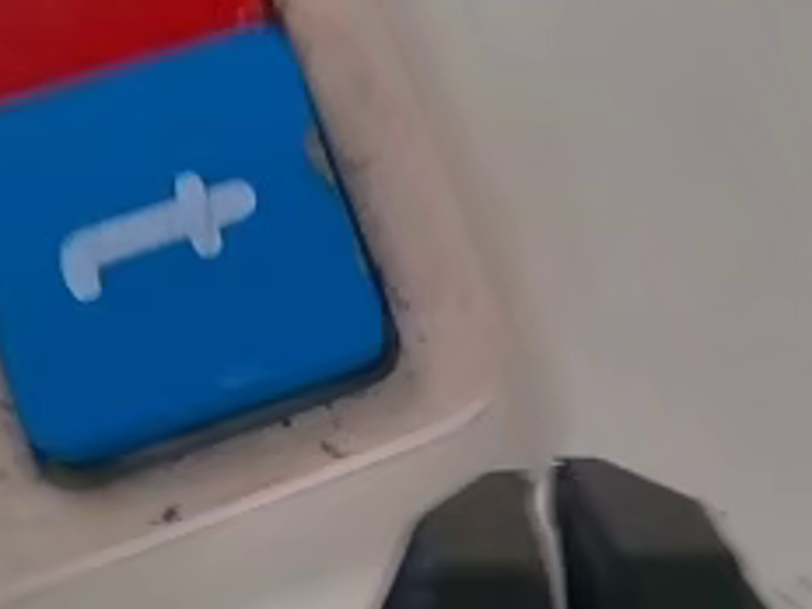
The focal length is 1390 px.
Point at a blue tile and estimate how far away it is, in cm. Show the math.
Pixel: (169, 260)
Edge pixels: (111, 74), (220, 421)
Span in pixels = sqrt((220 - 111)^2 + (421 - 74)^2) = 364 px
True span: about 3.3 cm
Depth = focal length * true span / span in pixels = 1390 * 3.3 / 364 = 12.6 cm
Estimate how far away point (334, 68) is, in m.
0.13
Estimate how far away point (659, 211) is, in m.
0.13
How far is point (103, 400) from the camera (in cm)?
11.9
